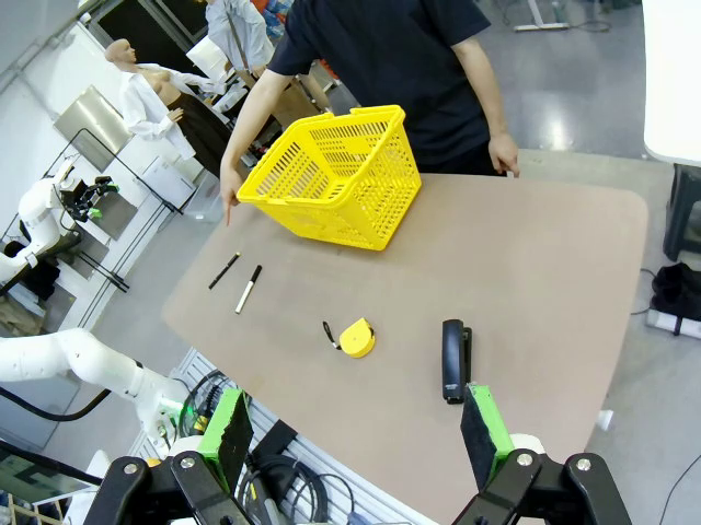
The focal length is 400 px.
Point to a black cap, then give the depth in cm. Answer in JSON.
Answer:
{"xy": [257, 272], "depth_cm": 97.7}

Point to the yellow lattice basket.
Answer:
[334, 176]

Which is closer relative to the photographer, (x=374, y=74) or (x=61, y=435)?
(x=374, y=74)

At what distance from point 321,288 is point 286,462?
38.3 centimetres

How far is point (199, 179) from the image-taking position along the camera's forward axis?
4200 millimetres

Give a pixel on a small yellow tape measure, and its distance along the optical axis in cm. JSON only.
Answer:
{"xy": [356, 338], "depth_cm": 67.1}

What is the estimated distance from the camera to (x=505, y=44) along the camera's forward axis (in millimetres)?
2768

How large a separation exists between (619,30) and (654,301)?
2407 mm

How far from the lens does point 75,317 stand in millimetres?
3845

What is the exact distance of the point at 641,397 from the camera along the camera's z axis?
108.9 centimetres

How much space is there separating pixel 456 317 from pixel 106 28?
4745 mm

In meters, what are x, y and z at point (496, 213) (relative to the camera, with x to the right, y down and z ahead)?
(0.266, -0.104, 0.686)

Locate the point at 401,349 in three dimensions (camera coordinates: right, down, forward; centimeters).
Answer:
(8.3, 12.9, 63.8)

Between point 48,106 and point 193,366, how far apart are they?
391.3 cm

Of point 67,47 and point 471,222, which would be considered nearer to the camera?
point 471,222

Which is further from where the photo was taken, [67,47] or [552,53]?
[67,47]

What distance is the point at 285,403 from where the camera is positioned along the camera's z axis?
699mm

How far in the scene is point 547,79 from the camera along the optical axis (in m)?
2.253

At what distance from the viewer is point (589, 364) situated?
45.6 centimetres

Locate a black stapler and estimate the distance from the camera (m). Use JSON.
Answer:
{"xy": [455, 359], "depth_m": 0.526}

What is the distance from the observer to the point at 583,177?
1.709 meters
